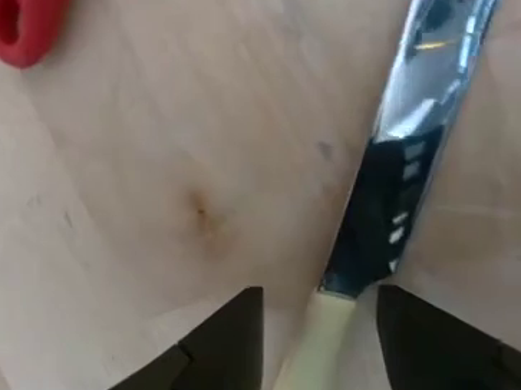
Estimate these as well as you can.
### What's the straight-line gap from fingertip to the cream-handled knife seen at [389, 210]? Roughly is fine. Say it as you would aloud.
Three centimetres

